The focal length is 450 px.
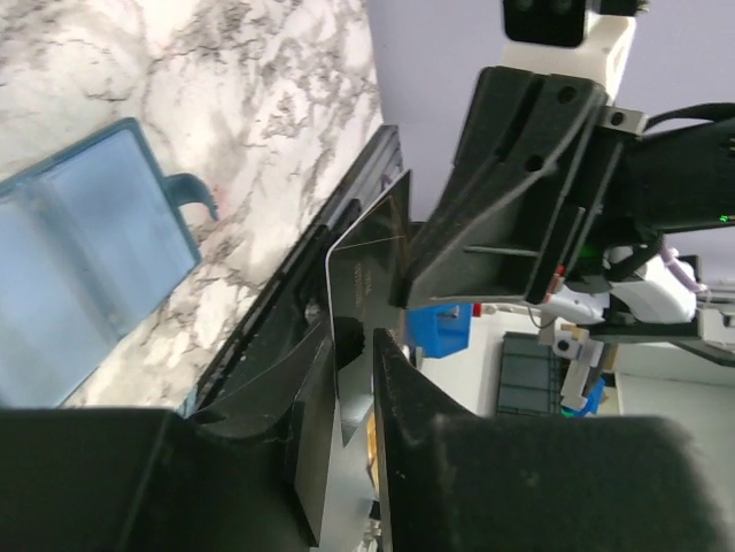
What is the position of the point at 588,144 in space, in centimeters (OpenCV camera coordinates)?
(10.1, -6.3, 20.6)

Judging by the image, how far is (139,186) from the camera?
0.26m

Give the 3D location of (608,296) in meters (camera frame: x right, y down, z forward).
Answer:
(0.281, 0.017, 0.529)

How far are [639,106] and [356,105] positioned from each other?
0.38 meters

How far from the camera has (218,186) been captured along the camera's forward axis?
34.3 centimetres

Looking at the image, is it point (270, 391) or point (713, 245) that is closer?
point (270, 391)

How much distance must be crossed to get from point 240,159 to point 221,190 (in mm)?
37

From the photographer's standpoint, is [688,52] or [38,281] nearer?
[38,281]

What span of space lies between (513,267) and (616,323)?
382 millimetres

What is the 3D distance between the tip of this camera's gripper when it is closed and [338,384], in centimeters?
1.7

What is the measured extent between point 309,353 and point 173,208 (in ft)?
0.71

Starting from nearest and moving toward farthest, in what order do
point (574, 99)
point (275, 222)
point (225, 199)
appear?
point (574, 99)
point (225, 199)
point (275, 222)

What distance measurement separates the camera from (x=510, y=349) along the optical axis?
286.8cm

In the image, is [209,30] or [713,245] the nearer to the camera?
[209,30]

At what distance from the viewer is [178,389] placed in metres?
0.32

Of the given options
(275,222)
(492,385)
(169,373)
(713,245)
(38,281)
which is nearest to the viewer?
(38,281)

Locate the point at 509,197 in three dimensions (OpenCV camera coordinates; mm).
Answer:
(56, -34, 181)

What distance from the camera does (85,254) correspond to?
9.10 inches

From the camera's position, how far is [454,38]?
62.8cm

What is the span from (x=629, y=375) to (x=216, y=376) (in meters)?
3.29

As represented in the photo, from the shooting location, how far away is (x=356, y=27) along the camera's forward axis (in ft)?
1.90

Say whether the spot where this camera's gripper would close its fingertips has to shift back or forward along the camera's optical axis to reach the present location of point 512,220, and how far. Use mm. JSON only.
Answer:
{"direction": "forward", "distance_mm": 56}

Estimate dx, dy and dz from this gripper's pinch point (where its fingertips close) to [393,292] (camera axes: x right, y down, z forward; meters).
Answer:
(0.015, -0.015, 0.013)

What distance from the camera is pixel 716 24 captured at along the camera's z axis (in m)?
0.51

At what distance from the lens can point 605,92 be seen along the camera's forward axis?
0.631 ft

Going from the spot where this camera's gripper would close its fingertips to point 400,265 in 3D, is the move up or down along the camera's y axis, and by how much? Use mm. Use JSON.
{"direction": "up", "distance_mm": 25}

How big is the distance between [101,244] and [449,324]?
0.83m
